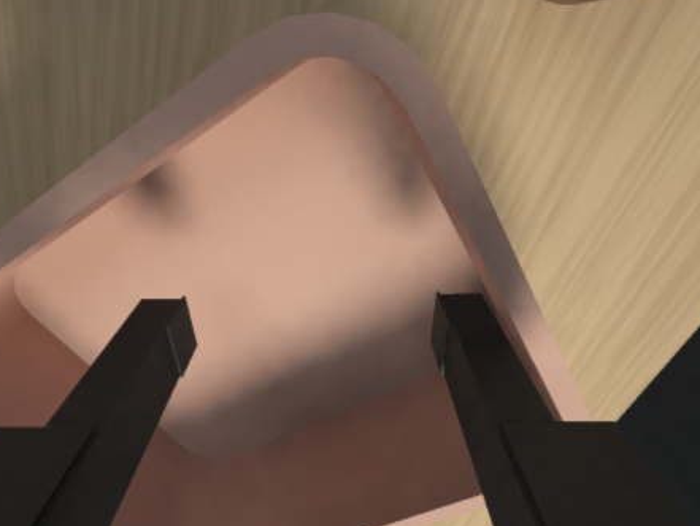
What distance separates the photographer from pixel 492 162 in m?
0.152

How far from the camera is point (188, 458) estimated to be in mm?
216

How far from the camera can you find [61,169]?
0.149 metres

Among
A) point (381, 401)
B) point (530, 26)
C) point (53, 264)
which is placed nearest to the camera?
point (530, 26)

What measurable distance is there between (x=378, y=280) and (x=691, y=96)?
0.125 metres

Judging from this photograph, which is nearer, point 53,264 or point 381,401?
point 53,264

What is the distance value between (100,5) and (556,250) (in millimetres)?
186

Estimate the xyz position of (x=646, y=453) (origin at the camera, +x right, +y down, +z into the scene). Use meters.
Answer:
(0.380, 0.245, 0.534)

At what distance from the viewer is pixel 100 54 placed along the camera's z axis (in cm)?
13.2

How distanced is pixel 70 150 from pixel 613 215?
0.685ft

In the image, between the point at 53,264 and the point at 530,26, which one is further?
the point at 53,264

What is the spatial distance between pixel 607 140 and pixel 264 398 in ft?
0.601

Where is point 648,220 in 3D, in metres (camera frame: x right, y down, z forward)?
(0.116, -0.017, 0.163)

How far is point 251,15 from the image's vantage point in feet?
0.421

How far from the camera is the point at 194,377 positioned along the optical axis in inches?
7.66

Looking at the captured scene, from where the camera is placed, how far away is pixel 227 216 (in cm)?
15.6

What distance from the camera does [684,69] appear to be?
13.9 cm
